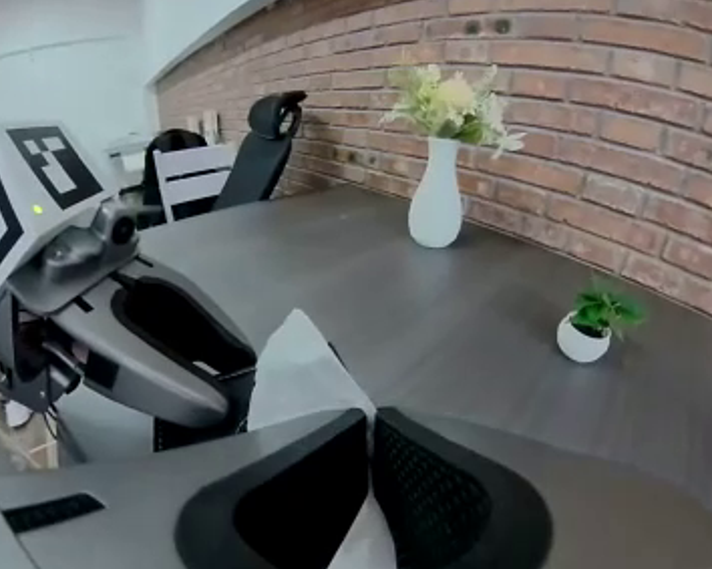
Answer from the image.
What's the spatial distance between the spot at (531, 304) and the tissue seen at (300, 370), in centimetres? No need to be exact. ~42 cm.
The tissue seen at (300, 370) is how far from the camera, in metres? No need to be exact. ~0.12 m.
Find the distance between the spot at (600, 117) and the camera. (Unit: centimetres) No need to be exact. ~41 cm.
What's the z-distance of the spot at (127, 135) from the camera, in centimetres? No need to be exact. ~280 cm.
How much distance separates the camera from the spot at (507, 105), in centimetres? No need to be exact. ~53 cm.
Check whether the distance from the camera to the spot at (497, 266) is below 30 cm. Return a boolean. False
